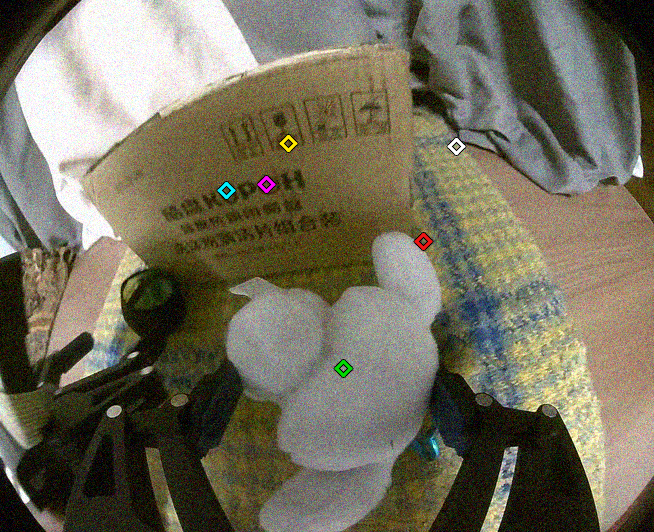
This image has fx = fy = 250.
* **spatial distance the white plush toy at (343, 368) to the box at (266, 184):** 4.3 in
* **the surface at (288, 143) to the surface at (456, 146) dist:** 11.6 in
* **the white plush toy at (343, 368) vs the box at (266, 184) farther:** the box
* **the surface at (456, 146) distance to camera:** 11.5 in
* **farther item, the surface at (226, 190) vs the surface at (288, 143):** the surface at (226, 190)
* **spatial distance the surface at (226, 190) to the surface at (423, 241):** 6.3 in
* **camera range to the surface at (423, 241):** 8.1 in
